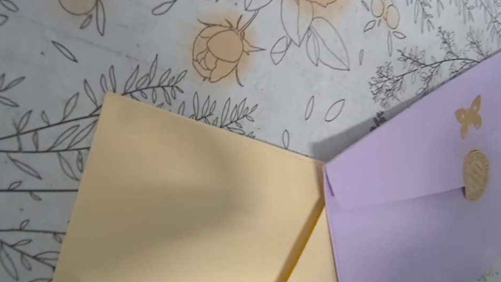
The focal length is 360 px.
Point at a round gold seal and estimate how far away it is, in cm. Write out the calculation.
Pixel: (477, 163)
Edges: (476, 149), (476, 201)
Apparent size = 201 - 149 = 52 px
True size ≈ 2.7 cm
Depth = focal length · true size / apparent size = 360 · 2.7 / 52 = 18.7 cm
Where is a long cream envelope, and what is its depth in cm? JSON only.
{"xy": [198, 261], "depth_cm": 11.4}
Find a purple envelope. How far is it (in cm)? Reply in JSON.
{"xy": [417, 240], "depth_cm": 17.1}
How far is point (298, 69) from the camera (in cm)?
13.0
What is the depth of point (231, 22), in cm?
11.5
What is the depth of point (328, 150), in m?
0.140
